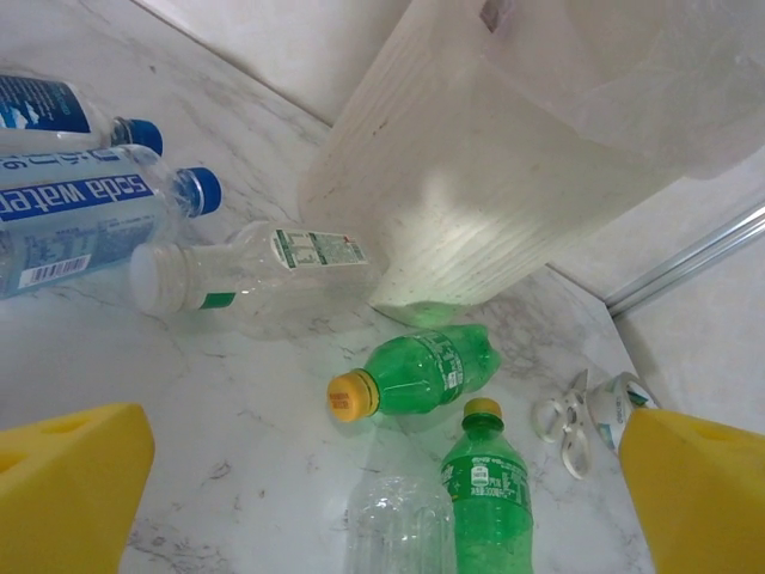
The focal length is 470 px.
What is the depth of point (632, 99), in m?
0.226
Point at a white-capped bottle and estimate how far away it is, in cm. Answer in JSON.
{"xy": [277, 272], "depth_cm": 29.3}
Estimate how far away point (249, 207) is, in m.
0.392
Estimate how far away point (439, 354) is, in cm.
33.5
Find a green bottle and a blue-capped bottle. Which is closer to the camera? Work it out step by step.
Green bottle: pixel (418, 371), depth: about 31.9 cm
Blue-capped bottle: pixel (78, 209), depth: about 22.6 cm
Depths: 22.6 < 31.9
Closer: blue-capped bottle
